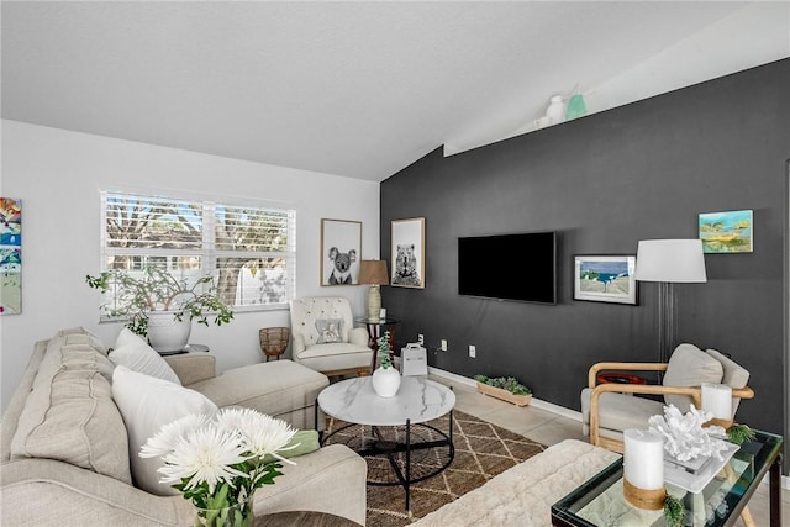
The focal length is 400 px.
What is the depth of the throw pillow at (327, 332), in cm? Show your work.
Endpoints: (316, 328), (342, 328)
Actual size ≈ 29.7 cm
Size in the image = 342 - 316 = 26 px
Distance from the camera = focal length × actual size / size in the image = 400 × 29.7 / 26 = 456.9 cm
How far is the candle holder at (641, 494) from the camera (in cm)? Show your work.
Endpoints: (622, 488), (666, 496)
Actual size ≈ 14.7 cm
Size in the image = √((666 - 622)² + (496 - 488)²) = 45 px
Distance from the camera = focal length × actual size / size in the image = 400 × 14.7 / 45 = 130.7 cm
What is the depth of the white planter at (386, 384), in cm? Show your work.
Endpoints: (389, 366), (389, 397)
Actual size ≈ 20.1 cm
Size in the image = 397 - 366 = 31 px
Distance from the camera = focal length × actual size / size in the image = 400 × 20.1 / 31 = 259.4 cm
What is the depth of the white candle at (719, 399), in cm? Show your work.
Endpoints: (717, 383), (717, 419)
Actual size ≈ 16.2 cm
Size in the image = 419 - 383 = 36 px
Distance from the camera = focal length × actual size / size in the image = 400 × 16.2 / 36 = 180.0 cm
